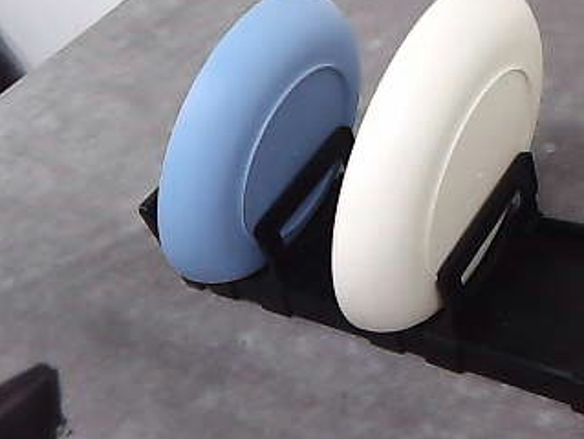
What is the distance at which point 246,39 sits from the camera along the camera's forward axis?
448mm

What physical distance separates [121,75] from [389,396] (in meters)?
0.552

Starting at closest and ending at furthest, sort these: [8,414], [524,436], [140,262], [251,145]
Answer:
1. [8,414]
2. [524,436]
3. [251,145]
4. [140,262]

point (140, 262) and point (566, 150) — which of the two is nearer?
point (566, 150)

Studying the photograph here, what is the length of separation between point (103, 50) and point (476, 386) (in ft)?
2.180

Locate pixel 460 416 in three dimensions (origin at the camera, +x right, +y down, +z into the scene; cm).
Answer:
(9.2, 10.7, 45.0)

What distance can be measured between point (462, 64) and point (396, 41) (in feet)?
1.277

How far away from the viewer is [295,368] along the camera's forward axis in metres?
0.517

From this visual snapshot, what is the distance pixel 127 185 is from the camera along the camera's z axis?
0.741m

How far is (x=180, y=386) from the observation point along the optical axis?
54.1 centimetres

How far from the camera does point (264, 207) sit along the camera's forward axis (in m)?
0.509

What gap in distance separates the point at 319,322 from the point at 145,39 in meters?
0.530

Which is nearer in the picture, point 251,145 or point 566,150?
point 251,145

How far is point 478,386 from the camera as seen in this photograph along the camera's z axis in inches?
18.07

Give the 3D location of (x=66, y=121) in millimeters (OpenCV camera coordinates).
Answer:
(-229, -101, 869)

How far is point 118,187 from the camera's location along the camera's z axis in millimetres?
744

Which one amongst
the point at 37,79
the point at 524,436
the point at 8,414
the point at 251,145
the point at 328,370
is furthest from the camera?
the point at 37,79

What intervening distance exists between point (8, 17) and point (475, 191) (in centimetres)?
144.1

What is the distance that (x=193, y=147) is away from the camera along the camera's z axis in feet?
1.455

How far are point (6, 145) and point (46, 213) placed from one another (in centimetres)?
16.1

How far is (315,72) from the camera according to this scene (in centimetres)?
49.5

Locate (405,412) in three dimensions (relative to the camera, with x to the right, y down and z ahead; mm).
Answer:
(64, 108, 465)

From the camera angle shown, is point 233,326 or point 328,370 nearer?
point 328,370
